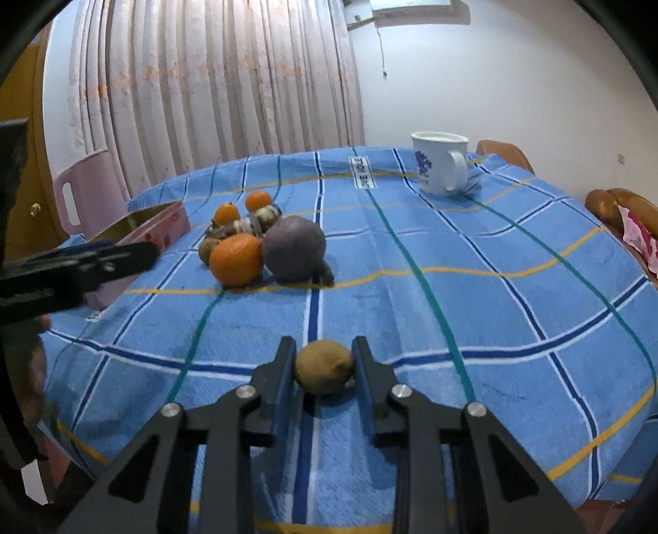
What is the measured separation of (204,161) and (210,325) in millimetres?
1414

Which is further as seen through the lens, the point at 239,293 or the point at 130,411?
the point at 239,293

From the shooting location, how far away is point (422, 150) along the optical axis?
328 mm

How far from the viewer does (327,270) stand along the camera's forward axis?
0.188 meters

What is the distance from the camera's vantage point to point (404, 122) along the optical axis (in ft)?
6.883

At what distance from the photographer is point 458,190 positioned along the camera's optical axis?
1.077ft

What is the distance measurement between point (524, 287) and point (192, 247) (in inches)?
13.57

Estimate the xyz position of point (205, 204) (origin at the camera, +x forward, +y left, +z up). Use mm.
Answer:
(441, 226, 151)

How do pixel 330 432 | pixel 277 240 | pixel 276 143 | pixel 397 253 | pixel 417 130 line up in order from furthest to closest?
pixel 417 130 → pixel 276 143 → pixel 397 253 → pixel 277 240 → pixel 330 432

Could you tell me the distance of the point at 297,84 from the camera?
4.866 feet

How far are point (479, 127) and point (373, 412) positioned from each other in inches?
105.27

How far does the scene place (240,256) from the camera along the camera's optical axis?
0.603 ft

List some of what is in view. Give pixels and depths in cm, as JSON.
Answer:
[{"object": "large orange", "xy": [235, 259], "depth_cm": 18.3}, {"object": "blue checked tablecloth", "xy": [473, 296], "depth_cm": 14.9}, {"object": "purple fruit", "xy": [294, 249], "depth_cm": 17.3}, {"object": "small brown fruit", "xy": [324, 372], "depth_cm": 10.0}]

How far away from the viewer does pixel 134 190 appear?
91.6cm

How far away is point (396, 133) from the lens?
2.210 m

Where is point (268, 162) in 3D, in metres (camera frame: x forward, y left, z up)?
(0.462, 0.106, 0.240)

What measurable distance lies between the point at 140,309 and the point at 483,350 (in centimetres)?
25.6

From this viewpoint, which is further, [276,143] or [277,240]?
[276,143]
